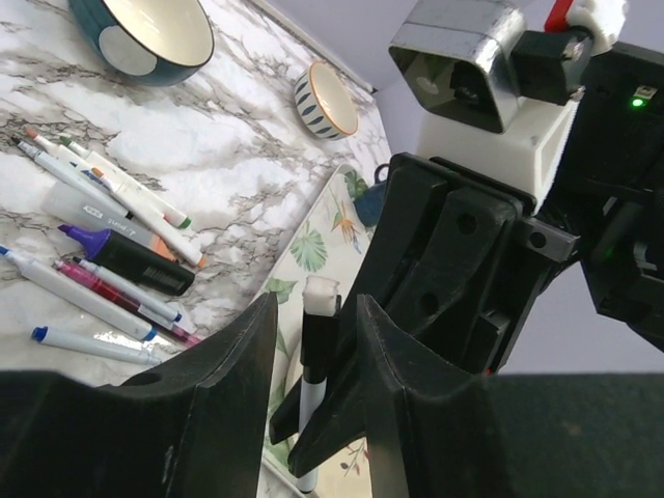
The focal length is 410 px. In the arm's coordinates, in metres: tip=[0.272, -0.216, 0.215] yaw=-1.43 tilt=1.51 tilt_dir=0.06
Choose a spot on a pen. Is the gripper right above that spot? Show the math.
Pen: pixel (47, 336)
Going straight down, the gripper lands at: (72, 392)
Offset right in the image ≈ -0.026 m
Offset up in the image ≈ 0.027 m
Image right, in the arm's axes = (cos(yaw), sin(yaw)) = (cos(-1.43), sin(-1.43)) = (0.140, -0.990)
Image up, in the arm's axes = (-sin(yaw), cos(yaw)) = (0.990, 0.140)
Move = offset right × image right + offset up × image up = -0.026 × (0.140, -0.990) + 0.027 × (0.990, 0.140) = (0.023, 0.030) m
Goal = tip + move = (0.272, -0.216) + (0.023, 0.030) = (0.295, -0.186) m
Length of the move = √(0.023² + 0.030²) = 0.038 m
Lined up (within 0.02 m)? 0.038 ≥ 0.02, so no
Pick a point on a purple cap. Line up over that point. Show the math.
Purple cap: pixel (93, 241)
Going straight down, the gripper lands at: (72, 392)
Offset right in the image ≈ -0.026 m, after correcting for the viewing angle (in raw pixels, the point is right of the landing spot)
Offset up in the image ≈ 0.093 m
Image right, in the arm's axes = (cos(yaw), sin(yaw)) = (cos(-1.43), sin(-1.43)) = (0.140, -0.990)
Image up, in the arm's axes = (-sin(yaw), cos(yaw)) = (0.990, 0.140)
Move = offset right × image right + offset up × image up = -0.026 × (0.140, -0.990) + 0.093 × (0.990, 0.140) = (0.088, 0.039) m
Goal = tip + move = (0.272, -0.216) + (0.088, 0.039) = (0.360, -0.177) m
Length of the move = √(0.088² + 0.039²) = 0.096 m
Lined up to begin with (within 0.02 m)? 0.096 ≥ 0.02, so no
